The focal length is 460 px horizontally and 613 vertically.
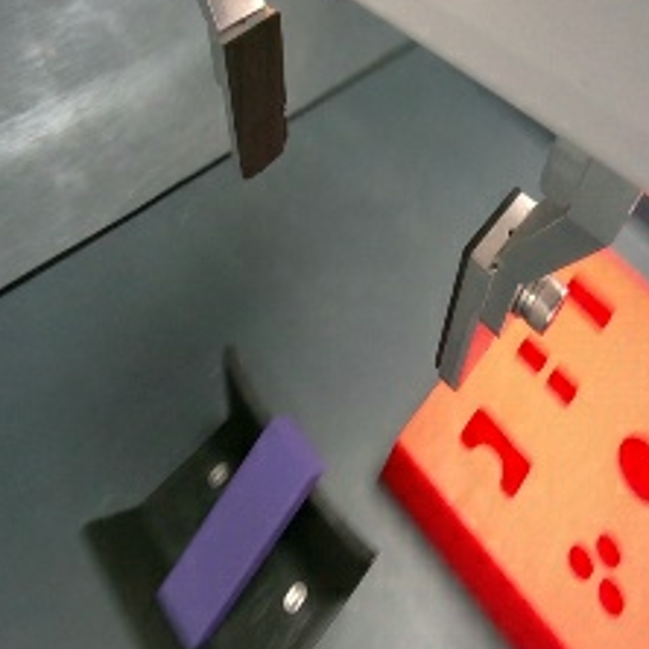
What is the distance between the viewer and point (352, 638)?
27.4 centimetres

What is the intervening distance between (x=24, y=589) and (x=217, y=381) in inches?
5.80

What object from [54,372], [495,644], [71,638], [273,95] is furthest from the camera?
[54,372]

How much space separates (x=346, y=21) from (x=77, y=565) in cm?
45.6

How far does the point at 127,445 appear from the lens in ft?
1.007

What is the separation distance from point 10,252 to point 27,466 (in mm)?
125

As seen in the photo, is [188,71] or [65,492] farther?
[188,71]

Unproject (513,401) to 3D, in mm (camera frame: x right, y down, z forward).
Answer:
(125, 39, 301)

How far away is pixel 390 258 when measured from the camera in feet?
1.340

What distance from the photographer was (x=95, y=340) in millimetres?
337

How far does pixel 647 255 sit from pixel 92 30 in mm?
532

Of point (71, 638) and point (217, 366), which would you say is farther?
point (217, 366)

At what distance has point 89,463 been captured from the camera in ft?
0.980

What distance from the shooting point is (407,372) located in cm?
36.0

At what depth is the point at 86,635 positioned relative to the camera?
0.258m

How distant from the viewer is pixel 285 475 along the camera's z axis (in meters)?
0.235

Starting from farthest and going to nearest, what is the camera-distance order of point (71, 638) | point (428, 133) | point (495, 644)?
point (428, 133), point (495, 644), point (71, 638)

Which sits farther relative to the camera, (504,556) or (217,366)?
(217,366)

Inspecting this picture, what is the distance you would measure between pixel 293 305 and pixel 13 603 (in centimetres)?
23.3

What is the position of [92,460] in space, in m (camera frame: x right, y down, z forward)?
(-0.154, 0.067, 0.300)

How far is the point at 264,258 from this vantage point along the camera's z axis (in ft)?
1.280

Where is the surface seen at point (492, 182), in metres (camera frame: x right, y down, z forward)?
(0.174, -0.110, 0.469)

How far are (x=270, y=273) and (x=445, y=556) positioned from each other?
0.212m
